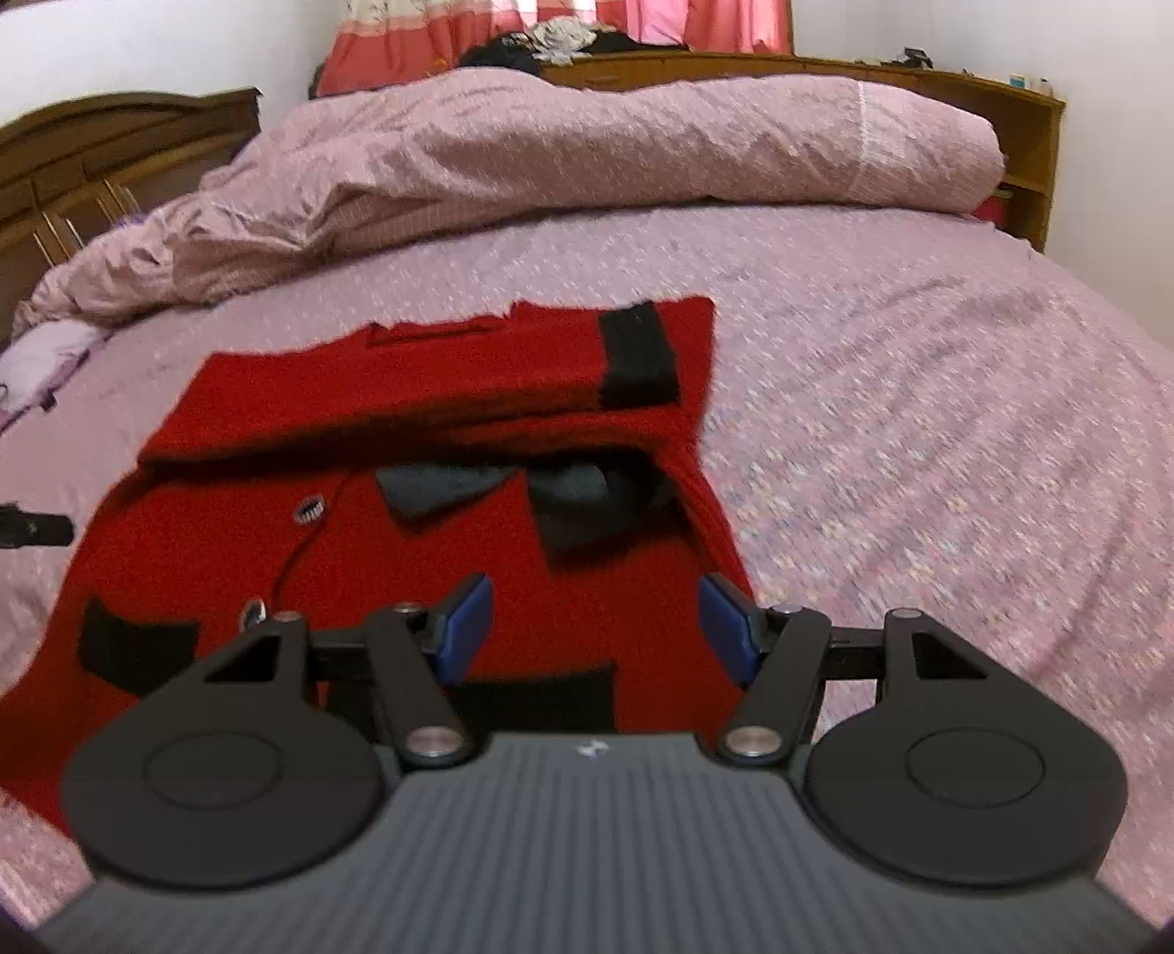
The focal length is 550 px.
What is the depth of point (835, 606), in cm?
20.0
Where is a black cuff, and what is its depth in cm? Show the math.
Pixel: (636, 357)
Edge pixels: (605, 358), (674, 351)
Apparent size = sqrt((674 - 605)**2 + (358 - 351)**2) = 69 px
Actual size ~ 3.8 cm
Distance = focal length * actual size / apparent size = 550 * 3.8 / 69 = 30.3 cm
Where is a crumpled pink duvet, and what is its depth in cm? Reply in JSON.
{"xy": [587, 147], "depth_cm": 62.6}
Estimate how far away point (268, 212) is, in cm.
66.4
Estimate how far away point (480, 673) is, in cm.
19.3
